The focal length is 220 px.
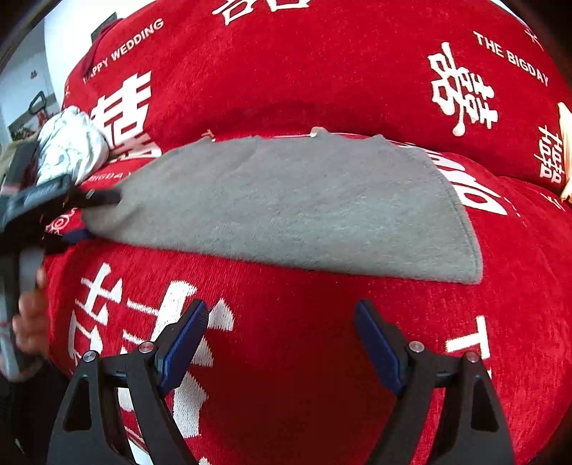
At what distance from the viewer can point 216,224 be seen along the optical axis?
0.18 meters

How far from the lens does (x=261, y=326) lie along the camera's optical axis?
0.13 m

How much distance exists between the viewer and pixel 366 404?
3.48 inches

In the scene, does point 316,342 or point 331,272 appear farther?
point 331,272

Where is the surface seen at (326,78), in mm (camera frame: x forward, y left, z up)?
(305, -82, 297)

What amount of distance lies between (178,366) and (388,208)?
18.2 cm

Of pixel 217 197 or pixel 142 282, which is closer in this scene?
pixel 142 282

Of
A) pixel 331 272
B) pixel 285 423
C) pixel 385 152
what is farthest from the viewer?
pixel 385 152

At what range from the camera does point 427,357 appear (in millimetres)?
62

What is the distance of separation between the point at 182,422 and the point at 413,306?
16.0cm

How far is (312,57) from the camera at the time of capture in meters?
0.29

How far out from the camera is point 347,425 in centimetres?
8.3

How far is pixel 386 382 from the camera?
6.5cm

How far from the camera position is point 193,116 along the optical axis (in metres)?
0.40

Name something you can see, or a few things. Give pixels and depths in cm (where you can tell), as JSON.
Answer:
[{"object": "folded grey garment", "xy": [293, 207], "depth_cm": 18.6}, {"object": "crumpled white cloth", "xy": [68, 147]}]

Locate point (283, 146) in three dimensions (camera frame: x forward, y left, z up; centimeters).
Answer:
(31.9, -0.5, 15.2)

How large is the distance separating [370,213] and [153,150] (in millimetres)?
628

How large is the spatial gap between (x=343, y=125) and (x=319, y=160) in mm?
188
